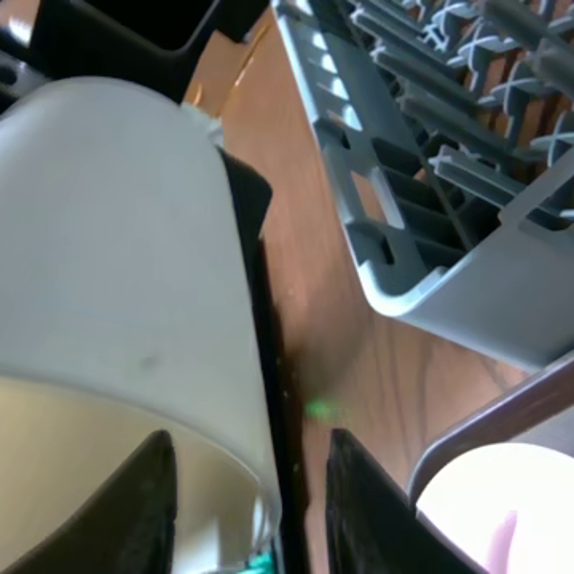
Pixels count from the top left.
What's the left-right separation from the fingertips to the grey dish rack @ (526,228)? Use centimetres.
9.9 centimetres right
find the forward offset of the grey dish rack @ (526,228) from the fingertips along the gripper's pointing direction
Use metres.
Approx. 0.101 metres
